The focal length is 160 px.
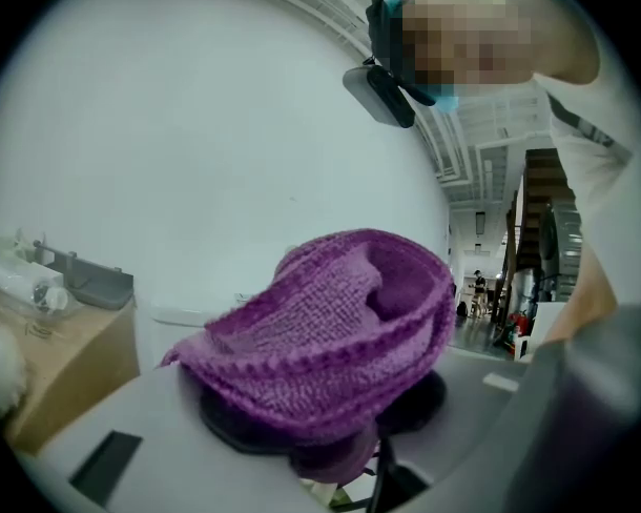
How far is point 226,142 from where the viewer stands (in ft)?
1.29

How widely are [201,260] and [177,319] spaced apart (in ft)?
0.80

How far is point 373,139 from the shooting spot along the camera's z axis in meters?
0.88

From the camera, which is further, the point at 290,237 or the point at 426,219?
the point at 426,219

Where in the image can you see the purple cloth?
(327, 328)

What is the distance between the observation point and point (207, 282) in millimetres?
388

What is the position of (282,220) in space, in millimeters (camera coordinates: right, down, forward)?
(-132, -126, 530)

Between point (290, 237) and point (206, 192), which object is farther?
point (290, 237)

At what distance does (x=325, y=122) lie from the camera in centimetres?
63.1

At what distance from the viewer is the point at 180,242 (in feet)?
1.12

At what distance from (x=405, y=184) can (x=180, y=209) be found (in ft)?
4.77

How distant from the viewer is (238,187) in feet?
1.42

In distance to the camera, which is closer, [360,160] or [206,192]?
[206,192]

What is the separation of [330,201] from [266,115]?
1.411 feet

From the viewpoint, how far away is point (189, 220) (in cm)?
35.4

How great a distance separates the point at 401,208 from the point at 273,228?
1.03m

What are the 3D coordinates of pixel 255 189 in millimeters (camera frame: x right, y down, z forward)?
(-207, -216, 467)

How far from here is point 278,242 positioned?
0.53 metres
